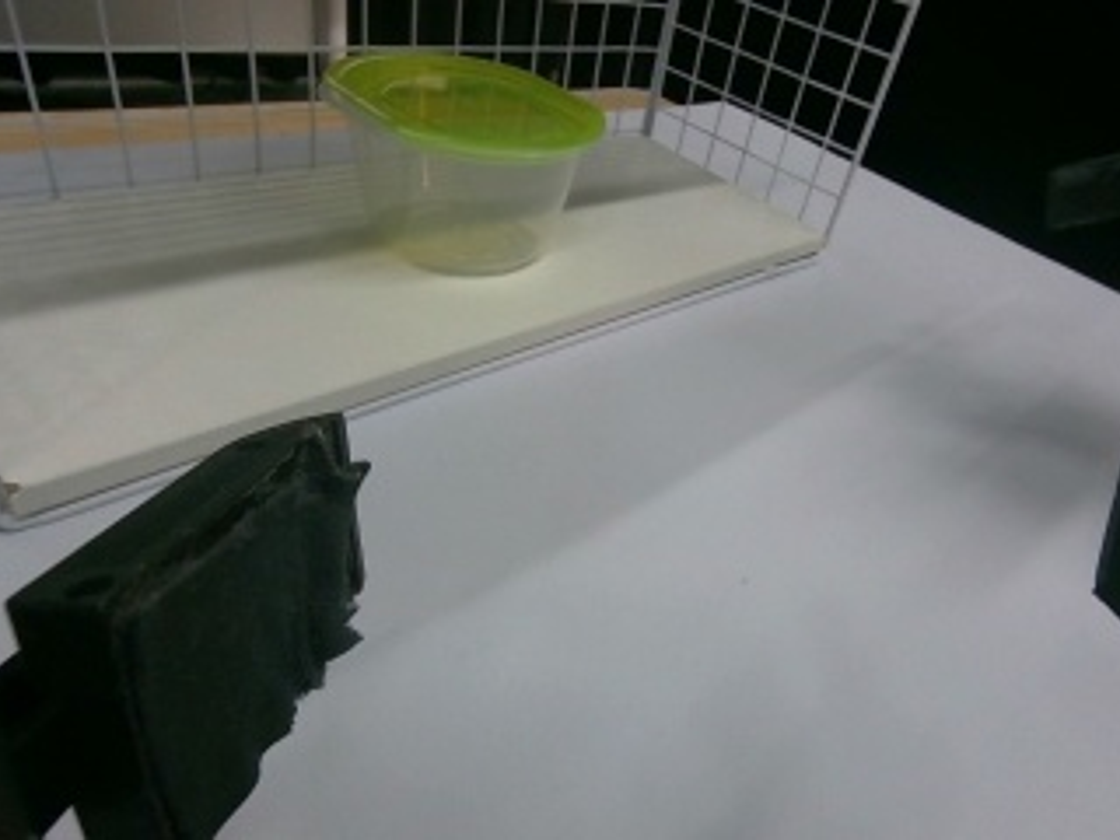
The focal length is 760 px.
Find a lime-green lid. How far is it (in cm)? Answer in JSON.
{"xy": [474, 106], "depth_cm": 33.6}
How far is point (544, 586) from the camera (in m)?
0.221
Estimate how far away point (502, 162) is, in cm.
28.3
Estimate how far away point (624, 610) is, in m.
0.220
